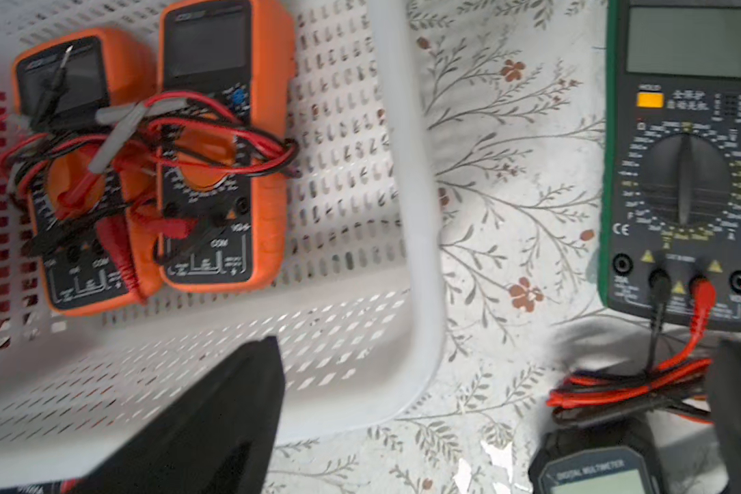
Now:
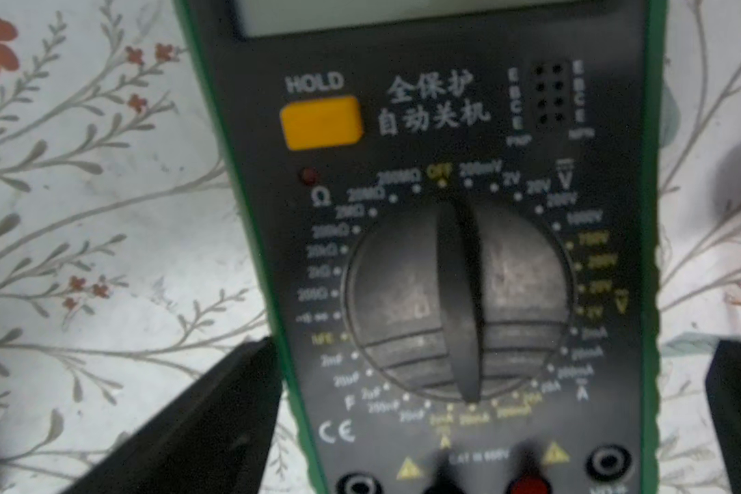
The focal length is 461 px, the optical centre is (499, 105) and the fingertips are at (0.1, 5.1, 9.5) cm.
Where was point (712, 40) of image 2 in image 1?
out of view
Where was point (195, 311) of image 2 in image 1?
[548, 191]
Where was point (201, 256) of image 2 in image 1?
[559, 166]
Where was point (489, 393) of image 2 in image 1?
[689, 225]
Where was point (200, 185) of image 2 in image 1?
[569, 135]
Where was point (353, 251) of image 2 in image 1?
[647, 149]
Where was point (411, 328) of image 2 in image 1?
[670, 181]
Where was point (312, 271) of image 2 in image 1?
[630, 154]
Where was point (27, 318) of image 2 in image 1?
[480, 177]
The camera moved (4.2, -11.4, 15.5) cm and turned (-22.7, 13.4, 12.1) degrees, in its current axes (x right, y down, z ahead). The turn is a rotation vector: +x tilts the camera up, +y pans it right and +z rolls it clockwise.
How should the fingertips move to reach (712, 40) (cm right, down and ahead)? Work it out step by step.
Match in image 1: out of view, so can't triangulate
Estimated depth ≈ 10.8 cm
Right of the camera = (x − centre x) × depth ÷ focal length = (712 − 499) × 10.8 ÷ 461 = 5.0 cm
Down from the camera = (y − centre y) × depth ÷ focal length = (40 − 105) × 10.8 ÷ 461 = -1.5 cm
From the fingertips = (right, down, depth) − fingertips = (5.0, -1.5, 10.8) − (0.1, 5.1, 9.5) = (4.9, -6.6, 1.3) cm
Between the fingers? no
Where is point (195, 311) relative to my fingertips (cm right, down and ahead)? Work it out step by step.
Match in image 1: (548, 191)
Lens distortion: small
With the camera's turn undone = (548, 191) rotated by (22.7, -13.4, -12.1) degrees = (436, 6)
Shift in y = 6 − 311 = -305 px
Pixels from centre = 6 − 105 = -99 px
Depth = (focal length × move down − pixels from centre × move ahead) ÷ shift = (461 × (-11.4) − (-99) × 15.5) ÷ (-305) = (-5255.4 − (-1534.5)) ÷ (-305) = -3720.9 ÷ (-305) = 12.2 cm
Right of the camera ≈ -8.0 cm
Down from the camera ≈ 5.1 cm
From the fingertips = (right, down, depth) − fingertips = (-8.0, 5.1, 12.2) − (0.1, 5.1, 9.5) = (-8.1, 0.0, 2.7) cm
Between the fingers? no
